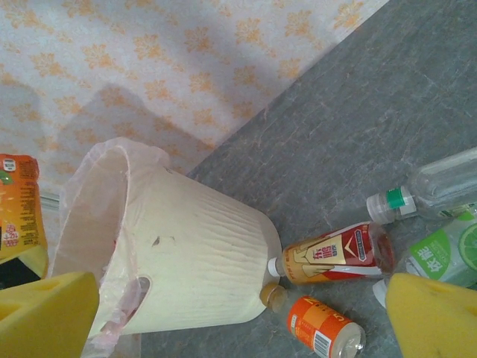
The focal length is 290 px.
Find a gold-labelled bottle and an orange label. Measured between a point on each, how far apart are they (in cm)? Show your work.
Gold-labelled bottle: at (332, 335), depth ≈ 34.9 cm
Orange label: at (315, 324), depth ≈ 36.9 cm
Offset across the image ≈ 1.5 cm
Depth offset = 36.9 − 34.9 = 2.0 cm
Distance = √(offset across the image² + depth offset²) = √(1.5² + 2.0²) = 2.5 cm
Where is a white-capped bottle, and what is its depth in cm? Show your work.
Position in the image: (440, 190)
Edges: (418, 168), (436, 218)
Apparent size = √((436 − 418)² + (218 − 168)²) = 53 px
Real size ≈ 6.1 cm
Distance = focal length × real size / apparent size = 290 × 6.1 / 53 = 33.4 cm
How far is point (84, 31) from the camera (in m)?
0.497
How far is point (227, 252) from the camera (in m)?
0.414
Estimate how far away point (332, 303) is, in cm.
42.3
